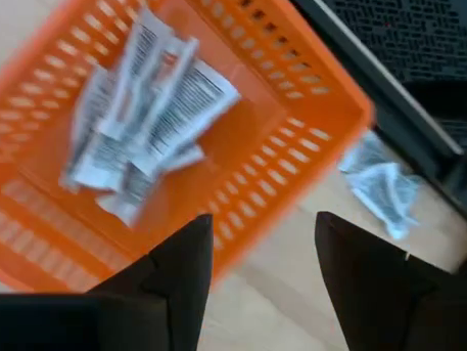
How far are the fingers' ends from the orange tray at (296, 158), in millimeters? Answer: 52 mm
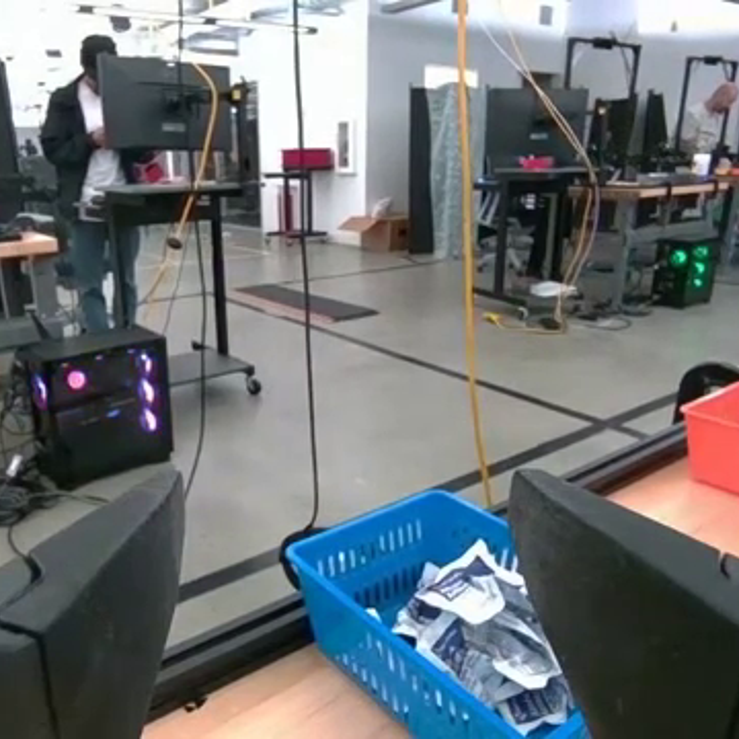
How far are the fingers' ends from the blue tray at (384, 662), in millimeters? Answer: 202 mm
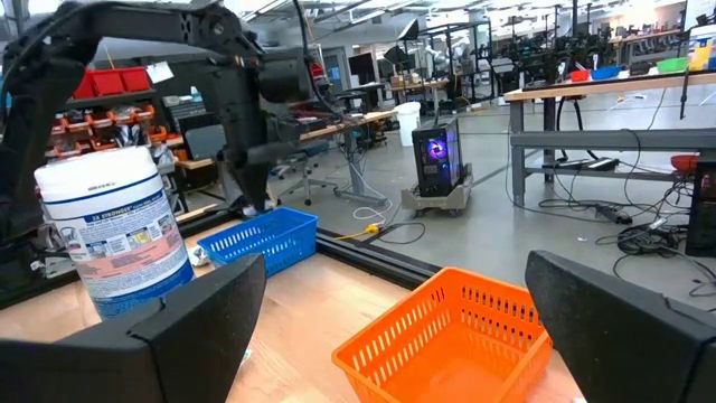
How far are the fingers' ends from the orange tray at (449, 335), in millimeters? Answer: 271 mm
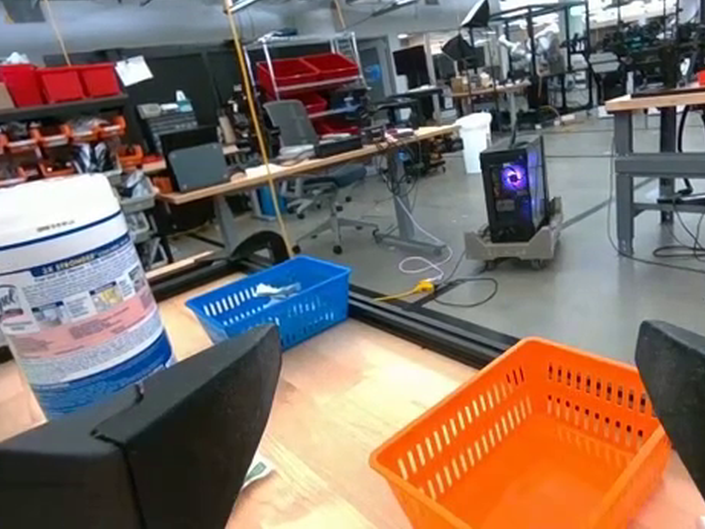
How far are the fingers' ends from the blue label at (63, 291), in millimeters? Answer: 304 mm
